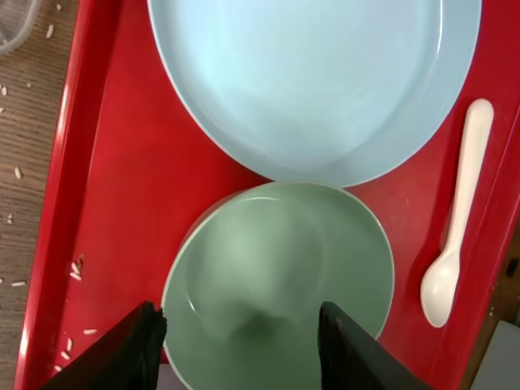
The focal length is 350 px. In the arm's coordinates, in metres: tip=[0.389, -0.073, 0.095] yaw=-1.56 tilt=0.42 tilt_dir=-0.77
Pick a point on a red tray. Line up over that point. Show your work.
Red tray: at (143, 172)
Going straight down, the gripper lands at: (183, 228)
Gap right in the image ≈ -0.020 m
Gap up in the image ≈ 0.031 m
Image right, in the arm's axes = (cos(yaw), sin(yaw)) = (cos(-1.56), sin(-1.56)) = (0.011, -1.000)
Image up, in the arm's axes = (-sin(yaw), cos(yaw)) = (1.000, 0.011)
Move = gap right × image right + gap up × image up = -0.020 × (0.011, -1.000) + 0.031 × (1.000, 0.011) = (0.031, 0.020) m
Target = tip + move = (0.389, -0.073) + (0.031, 0.020) = (0.420, -0.053) m
Length of the move = √(0.031² + 0.020²) = 0.037 m
Lined up before moving (within 0.02 m)? 0.037 ≥ 0.02, so no
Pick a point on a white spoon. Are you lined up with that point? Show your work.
White spoon: at (439, 285)
Going straight down, the gripper lands at: (183, 228)
Gap right in the image ≈ 0.176 m
Gap up in the image ≈ -0.052 m
Image right, in the arm's axes = (cos(yaw), sin(yaw)) = (cos(-1.56), sin(-1.56)) = (0.011, -1.000)
Image up, in the arm's axes = (-sin(yaw), cos(yaw)) = (1.000, 0.011)
Move = gap right × image right + gap up × image up = 0.176 × (0.011, -1.000) + (-0.052) × (1.000, 0.011) = (-0.050, -0.177) m
Target = tip + move = (0.389, -0.073) + (-0.050, -0.177) = (0.339, -0.250) m
Length of the move = √((-0.050)² + (-0.177)²) = 0.184 m
Lined up (within 0.02 m)? 0.184 ≥ 0.02, so no
